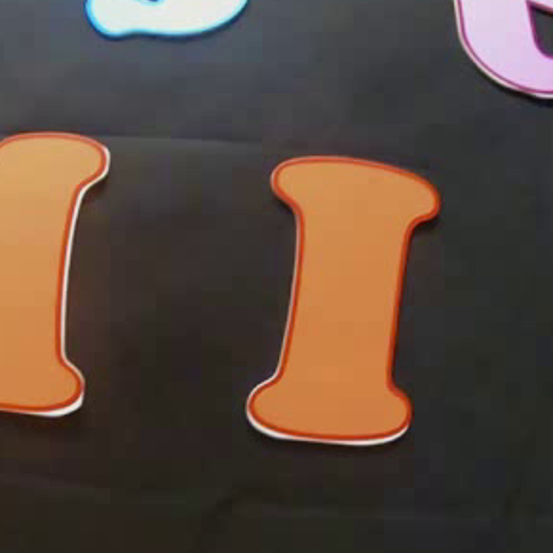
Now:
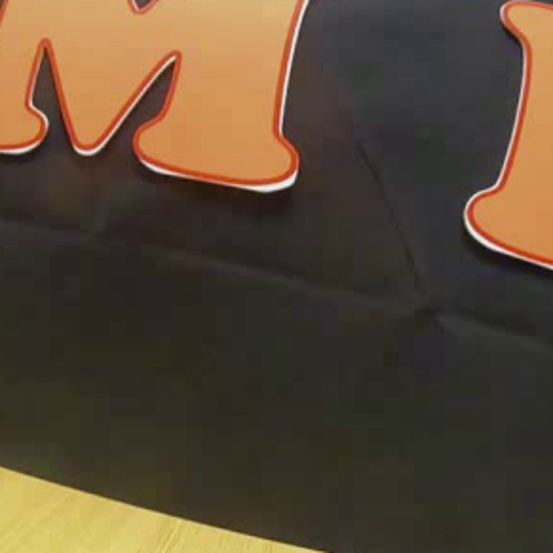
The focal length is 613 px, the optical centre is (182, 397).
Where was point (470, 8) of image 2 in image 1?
[241, 179]
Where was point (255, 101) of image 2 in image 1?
[39, 326]
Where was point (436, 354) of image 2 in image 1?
[241, 535]
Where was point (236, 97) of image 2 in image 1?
[21, 324]
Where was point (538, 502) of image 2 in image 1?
out of view
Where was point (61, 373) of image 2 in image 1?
out of view
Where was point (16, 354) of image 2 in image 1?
out of view
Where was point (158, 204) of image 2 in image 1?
out of view
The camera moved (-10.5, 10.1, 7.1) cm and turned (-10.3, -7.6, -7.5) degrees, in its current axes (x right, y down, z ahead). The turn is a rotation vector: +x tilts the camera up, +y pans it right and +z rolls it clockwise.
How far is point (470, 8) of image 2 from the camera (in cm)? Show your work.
Same point in image 1: (241, 179)
Lens distortion: too large to triangulate
Depth ≈ 40.5 cm
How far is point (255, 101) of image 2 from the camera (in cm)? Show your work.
Same point in image 1: (39, 326)
Lens distortion: too large to triangulate
Depth ≈ 47.3 cm
